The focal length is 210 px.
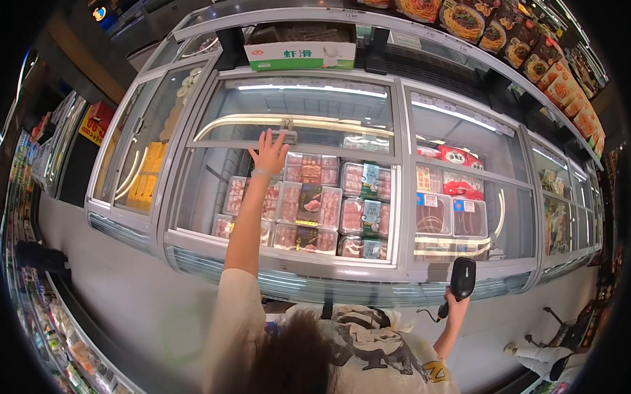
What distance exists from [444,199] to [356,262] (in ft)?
1.80

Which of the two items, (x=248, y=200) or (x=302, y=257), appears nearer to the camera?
(x=248, y=200)

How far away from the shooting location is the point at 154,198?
1.804 feet

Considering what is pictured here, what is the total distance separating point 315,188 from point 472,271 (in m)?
0.61

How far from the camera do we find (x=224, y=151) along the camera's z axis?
82.2cm

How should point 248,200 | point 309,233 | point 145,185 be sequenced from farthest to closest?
point 145,185 → point 309,233 → point 248,200

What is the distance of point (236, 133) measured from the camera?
0.88m

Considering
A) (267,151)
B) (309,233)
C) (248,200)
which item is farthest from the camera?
(309,233)

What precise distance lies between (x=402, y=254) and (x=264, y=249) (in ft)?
1.21

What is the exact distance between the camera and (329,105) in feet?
2.59

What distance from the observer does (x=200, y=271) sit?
578 millimetres

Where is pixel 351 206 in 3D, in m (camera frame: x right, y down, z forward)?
(0.141, 0.039, 0.814)

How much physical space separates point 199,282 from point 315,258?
0.46 meters

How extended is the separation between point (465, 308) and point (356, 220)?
0.53 metres

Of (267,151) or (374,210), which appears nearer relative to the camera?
(267,151)

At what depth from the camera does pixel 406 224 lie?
0.51 m

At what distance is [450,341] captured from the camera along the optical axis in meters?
0.30

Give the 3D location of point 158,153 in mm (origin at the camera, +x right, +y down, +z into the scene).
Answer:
(-1036, -289, 1063)

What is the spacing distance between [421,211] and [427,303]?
364 millimetres

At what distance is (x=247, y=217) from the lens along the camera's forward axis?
0.39 m

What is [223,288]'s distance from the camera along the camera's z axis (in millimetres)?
288

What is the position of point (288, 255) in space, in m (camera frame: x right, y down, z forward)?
(-0.070, 0.152, 0.527)

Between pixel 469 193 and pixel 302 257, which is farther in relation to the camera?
pixel 469 193
